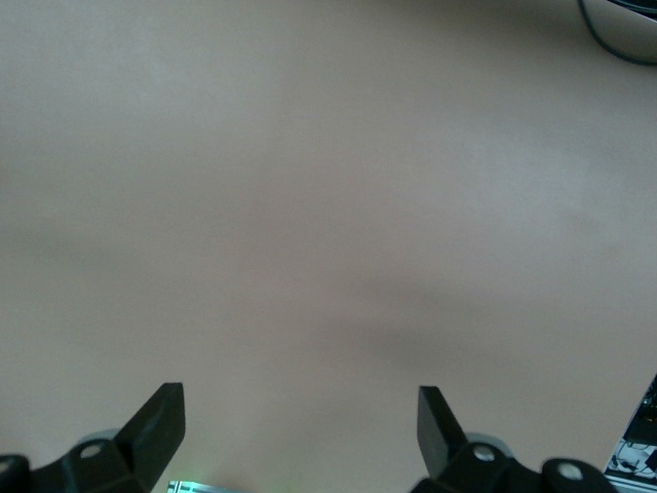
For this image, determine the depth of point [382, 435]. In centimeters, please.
68.7cm.
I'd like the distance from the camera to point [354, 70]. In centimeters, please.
55.7cm.
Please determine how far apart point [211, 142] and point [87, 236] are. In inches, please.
9.0in.
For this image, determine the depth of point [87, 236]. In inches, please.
22.6in.
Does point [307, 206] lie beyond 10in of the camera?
Yes.
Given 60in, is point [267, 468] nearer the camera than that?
Yes.
